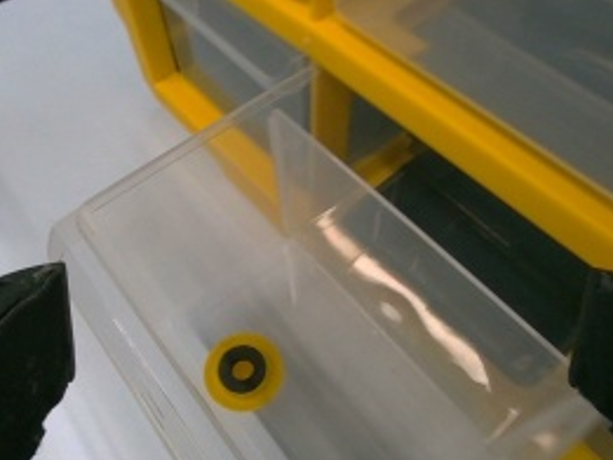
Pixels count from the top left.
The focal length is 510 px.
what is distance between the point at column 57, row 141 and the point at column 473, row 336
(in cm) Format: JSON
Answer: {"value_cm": 25.3}
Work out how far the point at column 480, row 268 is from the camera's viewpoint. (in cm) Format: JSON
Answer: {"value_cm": 23.1}
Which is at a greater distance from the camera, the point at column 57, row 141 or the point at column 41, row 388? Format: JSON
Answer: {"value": "point at column 57, row 141"}
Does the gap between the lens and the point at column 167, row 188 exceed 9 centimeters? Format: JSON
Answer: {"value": true}
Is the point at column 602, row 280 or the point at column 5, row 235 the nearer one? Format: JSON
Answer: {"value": "point at column 602, row 280"}
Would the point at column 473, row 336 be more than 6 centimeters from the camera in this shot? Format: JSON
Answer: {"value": true}
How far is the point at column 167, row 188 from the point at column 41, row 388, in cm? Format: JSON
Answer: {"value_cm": 8.9}
